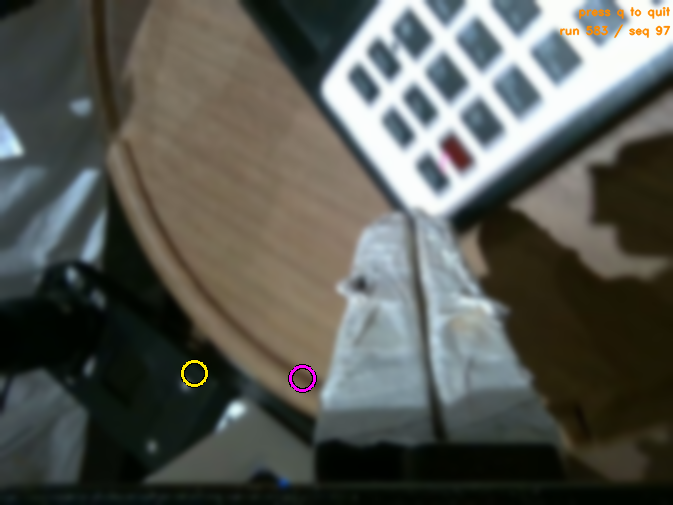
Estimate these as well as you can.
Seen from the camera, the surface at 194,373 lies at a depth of 49.7cm.
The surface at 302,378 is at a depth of 25.8cm.
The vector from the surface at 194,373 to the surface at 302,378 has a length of 28.0cm.
